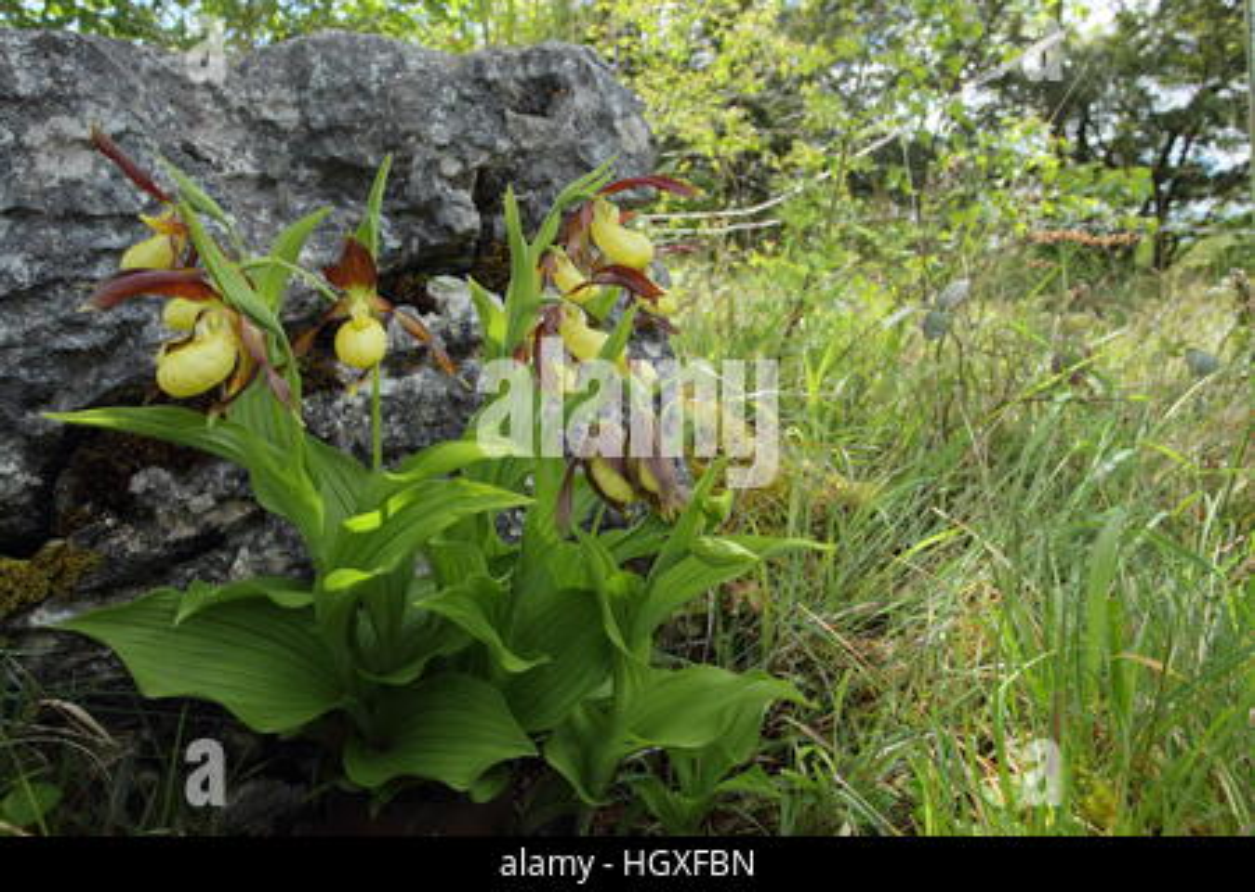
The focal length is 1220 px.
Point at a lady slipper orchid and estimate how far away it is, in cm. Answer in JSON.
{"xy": [204, 335], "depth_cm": 54.2}
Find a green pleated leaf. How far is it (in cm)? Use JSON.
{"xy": [224, 656], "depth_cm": 60.7}
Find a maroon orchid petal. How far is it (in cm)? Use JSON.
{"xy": [151, 288], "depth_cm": 53.7}
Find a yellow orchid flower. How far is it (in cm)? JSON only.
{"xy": [199, 358], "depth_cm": 53.5}
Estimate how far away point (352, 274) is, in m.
0.581
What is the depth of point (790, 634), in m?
0.775
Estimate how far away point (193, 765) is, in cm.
67.1
